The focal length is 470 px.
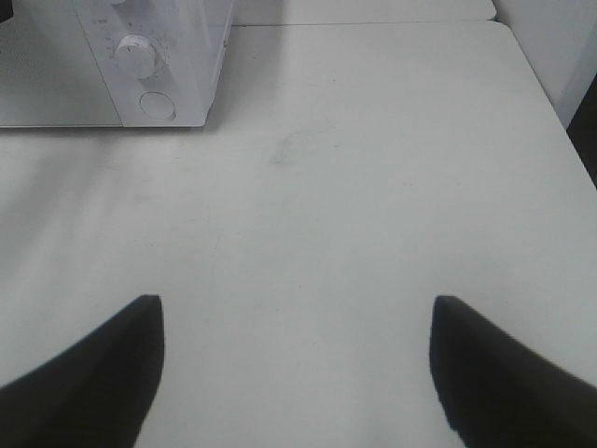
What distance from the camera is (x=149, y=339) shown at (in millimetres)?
106

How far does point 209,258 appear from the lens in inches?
16.62

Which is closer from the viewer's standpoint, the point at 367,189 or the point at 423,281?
the point at 423,281

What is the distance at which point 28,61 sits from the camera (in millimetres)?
461

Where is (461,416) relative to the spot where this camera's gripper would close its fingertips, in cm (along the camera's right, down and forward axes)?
(3.6, 1.6, -1.5)

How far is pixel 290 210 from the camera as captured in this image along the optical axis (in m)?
0.456

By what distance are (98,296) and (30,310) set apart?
0.055 meters

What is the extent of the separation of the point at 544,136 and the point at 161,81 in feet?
1.365

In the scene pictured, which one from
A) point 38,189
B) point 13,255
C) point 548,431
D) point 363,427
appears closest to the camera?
point 548,431

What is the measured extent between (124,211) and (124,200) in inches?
0.62

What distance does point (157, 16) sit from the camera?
0.421m

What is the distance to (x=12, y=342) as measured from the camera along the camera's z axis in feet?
1.231

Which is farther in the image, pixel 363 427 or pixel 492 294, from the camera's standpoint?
pixel 492 294

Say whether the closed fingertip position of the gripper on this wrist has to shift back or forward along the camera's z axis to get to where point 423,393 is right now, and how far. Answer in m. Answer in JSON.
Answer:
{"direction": "forward", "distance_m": 0.218}

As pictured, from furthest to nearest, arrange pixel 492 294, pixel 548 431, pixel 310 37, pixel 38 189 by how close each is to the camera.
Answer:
pixel 310 37, pixel 38 189, pixel 492 294, pixel 548 431

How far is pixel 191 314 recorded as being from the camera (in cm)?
38.7

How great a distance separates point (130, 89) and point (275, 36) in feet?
0.867

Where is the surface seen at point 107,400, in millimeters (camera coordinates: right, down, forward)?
(-35, 35, 86)

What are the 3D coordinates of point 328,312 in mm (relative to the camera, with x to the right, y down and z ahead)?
(25, 86, 383)

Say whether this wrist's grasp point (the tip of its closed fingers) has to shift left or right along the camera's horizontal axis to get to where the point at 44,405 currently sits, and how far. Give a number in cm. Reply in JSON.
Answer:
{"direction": "left", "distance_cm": 3.7}

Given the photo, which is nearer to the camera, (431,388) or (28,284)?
(431,388)

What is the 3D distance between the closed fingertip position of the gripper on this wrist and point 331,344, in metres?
0.257

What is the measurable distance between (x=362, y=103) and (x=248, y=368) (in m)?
0.346

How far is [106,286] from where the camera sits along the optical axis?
407 mm

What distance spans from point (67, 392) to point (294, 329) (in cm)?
31.1

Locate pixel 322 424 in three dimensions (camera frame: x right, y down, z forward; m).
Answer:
(0.017, 0.151, 0.327)

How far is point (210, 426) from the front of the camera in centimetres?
33.0
